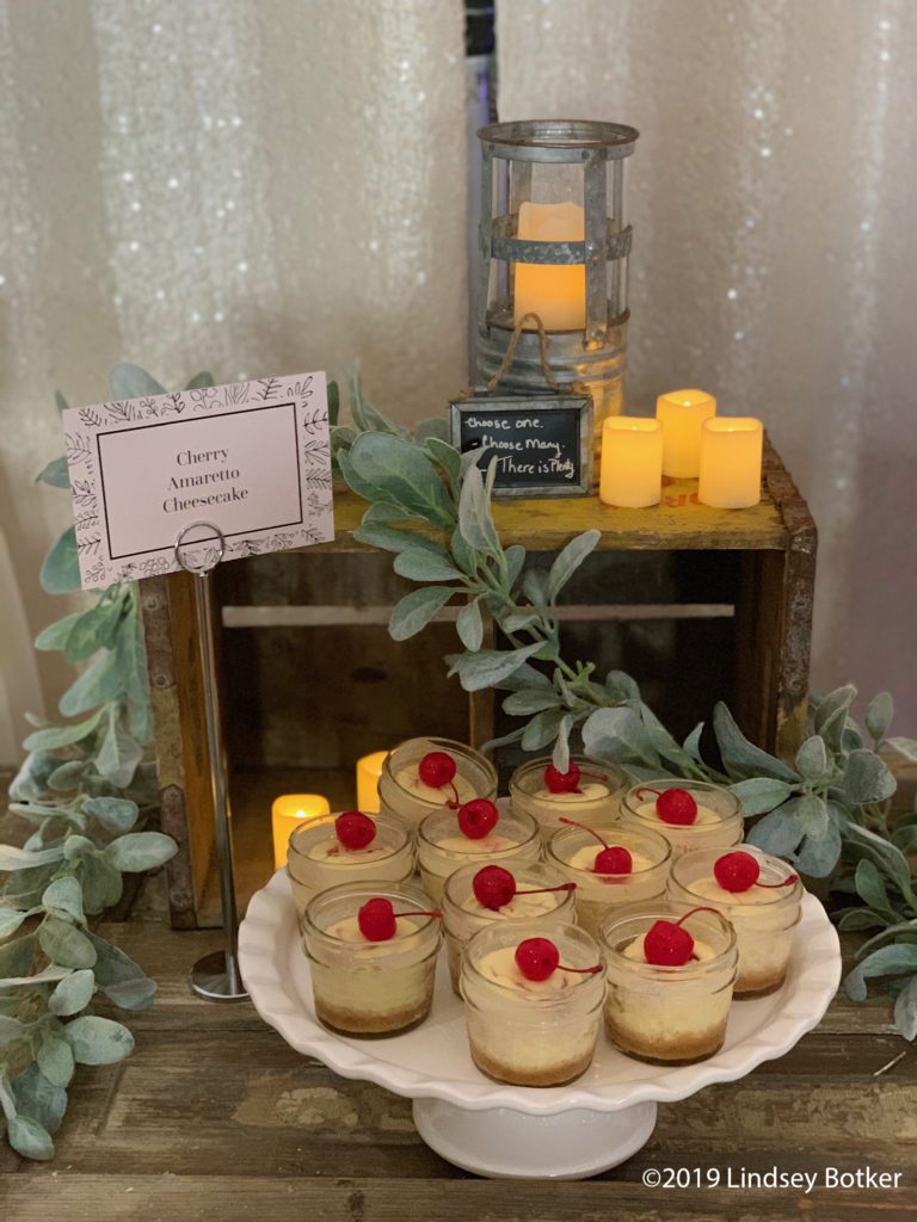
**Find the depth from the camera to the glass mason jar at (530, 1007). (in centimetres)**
Approximately 113.8 centimetres.

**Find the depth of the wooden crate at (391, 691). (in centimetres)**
Approximately 166.3 centimetres.

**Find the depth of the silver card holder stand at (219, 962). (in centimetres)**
Approximately 139.3 centimetres.

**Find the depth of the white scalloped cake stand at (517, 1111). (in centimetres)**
Approximately 119.1 centimetres.

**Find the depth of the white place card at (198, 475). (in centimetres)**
Approximately 126.8 centimetres.

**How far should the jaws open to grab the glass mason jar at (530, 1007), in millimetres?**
Roughly 74 millimetres.

